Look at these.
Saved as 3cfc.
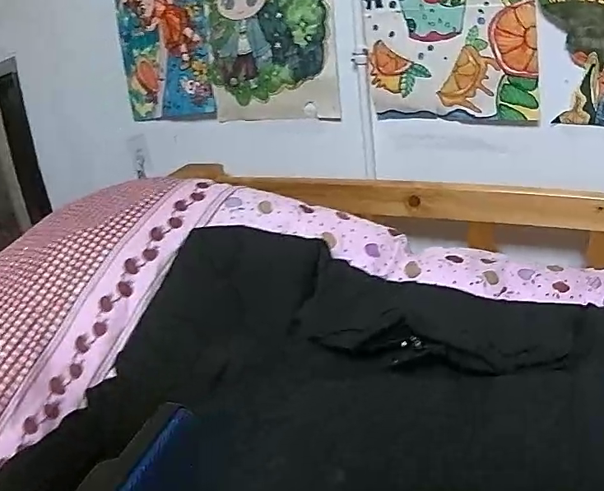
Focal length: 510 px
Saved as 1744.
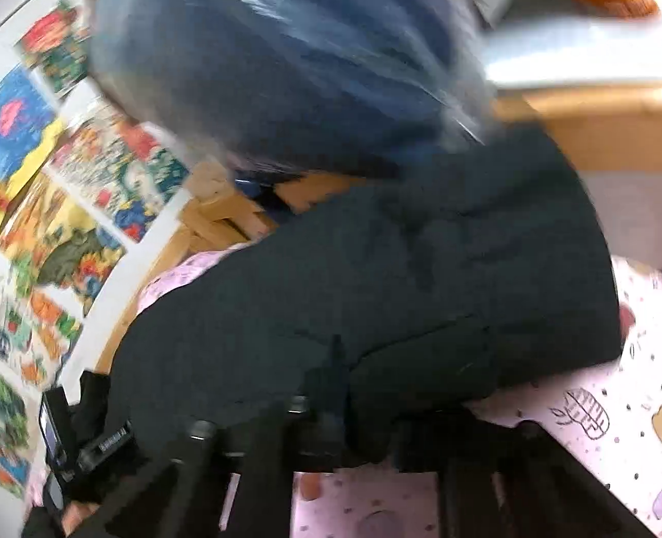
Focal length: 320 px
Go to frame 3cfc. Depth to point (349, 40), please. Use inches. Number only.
29.5

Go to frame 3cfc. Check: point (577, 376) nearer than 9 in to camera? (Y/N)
N

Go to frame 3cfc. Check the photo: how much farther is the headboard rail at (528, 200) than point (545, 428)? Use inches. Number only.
14.2

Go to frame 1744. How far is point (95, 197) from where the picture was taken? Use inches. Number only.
25.5

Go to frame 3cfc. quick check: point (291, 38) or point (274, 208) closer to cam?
point (274, 208)

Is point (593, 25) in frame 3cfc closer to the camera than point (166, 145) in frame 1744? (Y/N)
Y

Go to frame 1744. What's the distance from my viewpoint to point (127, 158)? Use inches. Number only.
27.0

